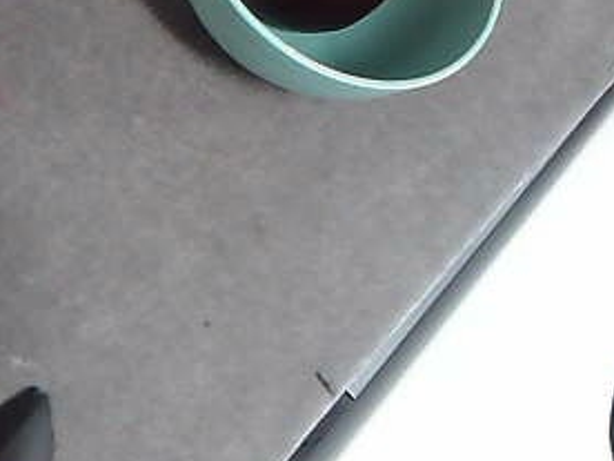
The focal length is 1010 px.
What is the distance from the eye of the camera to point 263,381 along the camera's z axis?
0.33 meters

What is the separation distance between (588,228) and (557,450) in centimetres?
9.2

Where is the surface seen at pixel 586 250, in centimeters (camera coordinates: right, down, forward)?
(11.4, 0.8, 41.2)

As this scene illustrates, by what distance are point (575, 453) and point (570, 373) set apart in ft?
0.10

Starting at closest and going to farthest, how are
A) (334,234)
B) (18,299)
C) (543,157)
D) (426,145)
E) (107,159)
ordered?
(18,299)
(107,159)
(334,234)
(426,145)
(543,157)

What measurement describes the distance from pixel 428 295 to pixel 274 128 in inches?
3.33

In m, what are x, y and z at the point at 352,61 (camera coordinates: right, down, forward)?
(0.016, -0.061, 0.358)

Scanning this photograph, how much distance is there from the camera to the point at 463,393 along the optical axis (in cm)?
36.9

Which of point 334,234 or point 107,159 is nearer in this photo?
point 107,159

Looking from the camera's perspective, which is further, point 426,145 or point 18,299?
point 426,145

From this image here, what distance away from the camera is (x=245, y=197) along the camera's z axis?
1.132 ft

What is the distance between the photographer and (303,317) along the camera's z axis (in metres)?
0.34

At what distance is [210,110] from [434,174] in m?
0.09

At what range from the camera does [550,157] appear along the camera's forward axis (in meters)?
0.42

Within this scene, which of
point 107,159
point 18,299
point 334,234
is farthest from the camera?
point 334,234

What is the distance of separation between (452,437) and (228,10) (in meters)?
0.17

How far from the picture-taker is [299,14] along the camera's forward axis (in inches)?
13.23

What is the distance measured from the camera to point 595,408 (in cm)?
39.6

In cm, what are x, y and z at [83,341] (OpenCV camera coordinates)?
(-6.7, 3.3, 30.9)

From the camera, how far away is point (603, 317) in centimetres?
40.9

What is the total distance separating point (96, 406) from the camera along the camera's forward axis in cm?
30.7

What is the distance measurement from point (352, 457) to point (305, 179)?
96mm

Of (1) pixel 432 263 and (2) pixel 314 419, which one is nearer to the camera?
(2) pixel 314 419
